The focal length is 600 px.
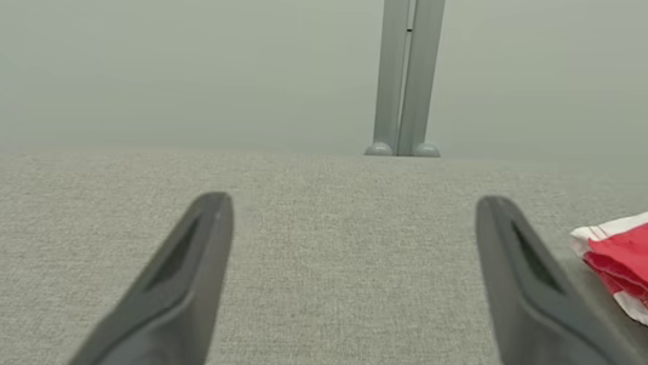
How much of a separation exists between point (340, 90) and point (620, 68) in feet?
1.26

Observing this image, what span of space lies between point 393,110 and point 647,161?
0.39 meters

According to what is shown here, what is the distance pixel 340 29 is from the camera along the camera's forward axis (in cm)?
76.1

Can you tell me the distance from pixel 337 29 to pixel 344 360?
557mm

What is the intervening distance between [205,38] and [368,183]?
412mm

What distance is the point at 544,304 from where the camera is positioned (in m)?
0.08

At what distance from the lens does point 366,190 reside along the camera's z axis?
43.6 cm

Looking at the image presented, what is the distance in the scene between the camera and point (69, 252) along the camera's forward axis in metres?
0.35

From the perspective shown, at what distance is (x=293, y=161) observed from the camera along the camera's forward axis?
47.8cm

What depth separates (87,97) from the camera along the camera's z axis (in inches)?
31.15

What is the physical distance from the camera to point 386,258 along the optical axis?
35.1cm

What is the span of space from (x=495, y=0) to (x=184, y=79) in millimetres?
417

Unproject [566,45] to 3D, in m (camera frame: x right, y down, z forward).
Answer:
(0.323, -0.183, 0.777)

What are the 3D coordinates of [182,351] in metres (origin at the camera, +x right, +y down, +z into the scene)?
(-0.019, 0.023, 0.082)

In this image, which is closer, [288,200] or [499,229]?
[499,229]

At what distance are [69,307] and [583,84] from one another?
0.72 m

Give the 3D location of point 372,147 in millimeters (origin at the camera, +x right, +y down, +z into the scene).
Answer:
(70, -51, 840)

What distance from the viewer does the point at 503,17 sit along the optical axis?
2.488ft

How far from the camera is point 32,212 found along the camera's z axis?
1.299 ft
